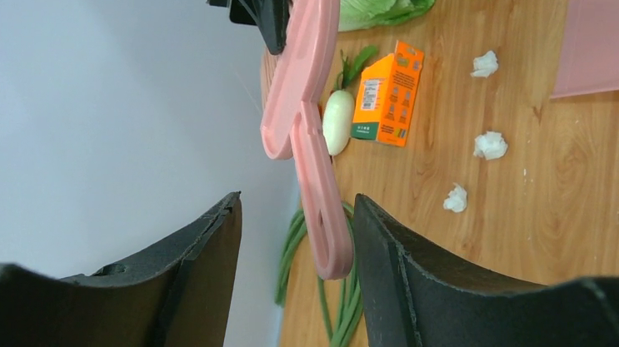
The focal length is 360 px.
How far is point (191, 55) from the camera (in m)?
0.738
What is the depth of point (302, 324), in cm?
76.4
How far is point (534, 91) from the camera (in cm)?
44.8
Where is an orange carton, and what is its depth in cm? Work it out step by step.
Position in the image: (391, 76)
Edge pixels: (377, 142), (397, 41)
Size in the image = sqrt((397 - 377)^2 + (142 - 41)^2) = 103 px
True size ≈ 16.1 cm
Depth = focal length * true size / size in the image = 360 * 16.1 / 103 = 56.3 cm
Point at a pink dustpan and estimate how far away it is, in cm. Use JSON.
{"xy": [604, 47], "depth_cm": 39.3}
